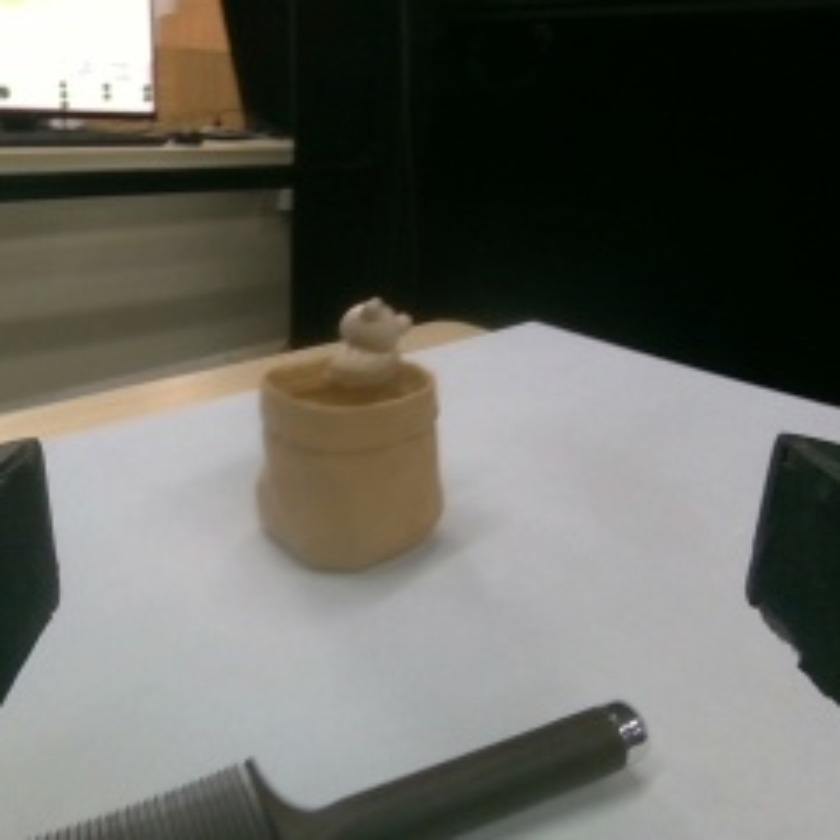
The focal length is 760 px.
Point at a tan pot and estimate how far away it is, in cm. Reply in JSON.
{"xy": [348, 481], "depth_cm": 30.4}
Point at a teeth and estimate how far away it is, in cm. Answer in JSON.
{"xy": [218, 799], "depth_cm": 21.0}
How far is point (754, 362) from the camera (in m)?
0.970
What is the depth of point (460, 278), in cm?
134.6
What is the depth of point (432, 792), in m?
0.205
